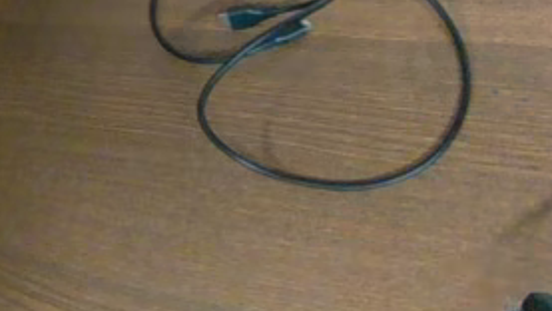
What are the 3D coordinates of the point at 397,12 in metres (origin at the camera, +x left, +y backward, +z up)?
(-0.100, -0.543, 0.120)

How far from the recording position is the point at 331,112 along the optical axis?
1.738 ft

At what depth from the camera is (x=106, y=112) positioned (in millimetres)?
584

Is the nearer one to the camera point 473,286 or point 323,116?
point 473,286

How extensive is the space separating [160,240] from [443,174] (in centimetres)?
22.7

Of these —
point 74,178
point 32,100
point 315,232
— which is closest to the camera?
point 315,232

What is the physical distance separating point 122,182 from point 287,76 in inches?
6.66

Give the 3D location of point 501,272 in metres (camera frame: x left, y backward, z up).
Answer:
(-0.151, -0.462, -0.077)

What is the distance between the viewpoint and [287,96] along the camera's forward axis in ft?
1.78

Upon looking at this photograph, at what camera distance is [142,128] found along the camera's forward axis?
1.868 feet

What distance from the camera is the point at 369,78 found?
1.744ft

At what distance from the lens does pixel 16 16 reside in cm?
65.2

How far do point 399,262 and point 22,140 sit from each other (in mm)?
360

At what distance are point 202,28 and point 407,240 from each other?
261mm

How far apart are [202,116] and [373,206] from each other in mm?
164

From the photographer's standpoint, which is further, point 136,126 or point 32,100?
point 32,100

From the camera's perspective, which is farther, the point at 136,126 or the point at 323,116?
the point at 136,126

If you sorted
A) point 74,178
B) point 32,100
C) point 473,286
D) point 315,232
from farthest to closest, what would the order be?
point 32,100 > point 74,178 > point 315,232 > point 473,286

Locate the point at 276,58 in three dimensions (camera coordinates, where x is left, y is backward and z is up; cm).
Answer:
(0.1, -55.8, 8.4)

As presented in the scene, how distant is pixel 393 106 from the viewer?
519 millimetres

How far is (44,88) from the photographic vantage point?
0.61 meters

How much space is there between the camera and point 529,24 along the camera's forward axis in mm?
512

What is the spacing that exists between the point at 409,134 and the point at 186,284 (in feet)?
0.68
